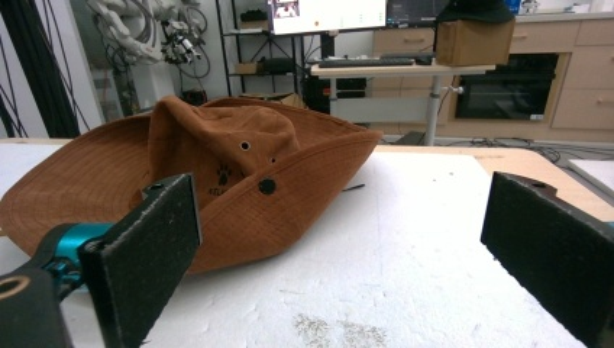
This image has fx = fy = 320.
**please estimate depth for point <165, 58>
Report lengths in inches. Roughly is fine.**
112 in

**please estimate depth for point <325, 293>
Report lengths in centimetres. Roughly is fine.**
20 cm

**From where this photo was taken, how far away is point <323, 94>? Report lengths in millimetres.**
2872 mm

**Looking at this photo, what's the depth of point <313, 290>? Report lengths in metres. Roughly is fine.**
0.21 m

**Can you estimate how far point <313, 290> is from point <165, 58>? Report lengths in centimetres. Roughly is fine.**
314 cm

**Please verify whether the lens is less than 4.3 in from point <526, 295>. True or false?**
false

